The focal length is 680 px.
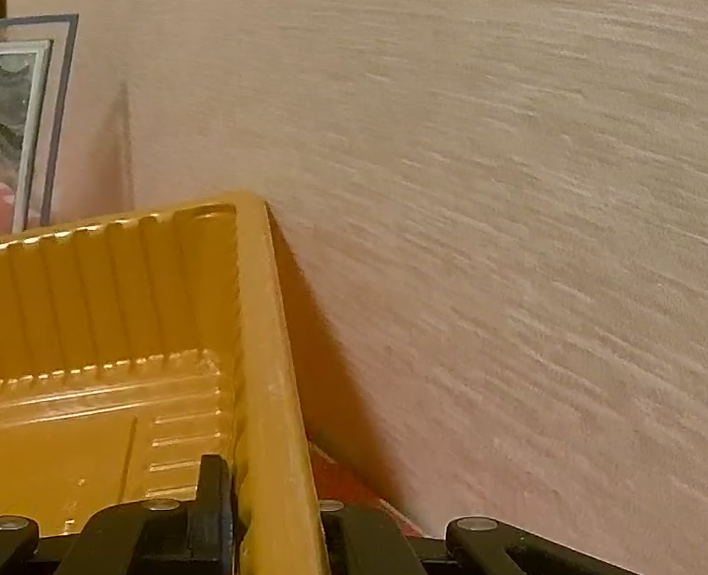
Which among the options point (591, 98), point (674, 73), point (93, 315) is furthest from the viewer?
point (93, 315)

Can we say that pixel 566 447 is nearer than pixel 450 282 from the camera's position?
Yes

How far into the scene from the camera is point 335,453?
11.35 inches

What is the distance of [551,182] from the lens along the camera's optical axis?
0.185 meters

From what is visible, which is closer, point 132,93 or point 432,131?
point 432,131

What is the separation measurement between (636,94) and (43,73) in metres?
0.319

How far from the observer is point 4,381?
263mm

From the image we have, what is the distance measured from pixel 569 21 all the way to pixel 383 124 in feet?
0.266

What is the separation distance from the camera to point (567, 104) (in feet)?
0.573

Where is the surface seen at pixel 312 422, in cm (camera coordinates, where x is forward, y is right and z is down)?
(29.7, -1.7, 5.8)

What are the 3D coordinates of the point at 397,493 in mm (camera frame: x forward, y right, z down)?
(260, 18, 79)

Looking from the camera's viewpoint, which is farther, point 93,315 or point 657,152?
point 93,315

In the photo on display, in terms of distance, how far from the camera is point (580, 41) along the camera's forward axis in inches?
6.58

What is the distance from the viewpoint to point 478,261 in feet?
0.696

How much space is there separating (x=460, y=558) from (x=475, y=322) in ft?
0.451

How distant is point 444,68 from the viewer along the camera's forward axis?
0.672 ft

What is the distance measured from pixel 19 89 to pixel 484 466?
319 millimetres

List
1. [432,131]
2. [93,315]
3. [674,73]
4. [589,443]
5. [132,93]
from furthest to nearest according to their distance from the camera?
1. [132,93]
2. [93,315]
3. [432,131]
4. [589,443]
5. [674,73]

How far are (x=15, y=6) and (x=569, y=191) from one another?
1.908ft

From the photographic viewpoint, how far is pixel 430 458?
24.3cm

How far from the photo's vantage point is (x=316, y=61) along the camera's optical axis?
25.1 centimetres

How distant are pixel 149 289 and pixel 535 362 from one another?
0.492 feet

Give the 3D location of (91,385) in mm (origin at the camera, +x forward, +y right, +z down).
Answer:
(261, -104, 39)
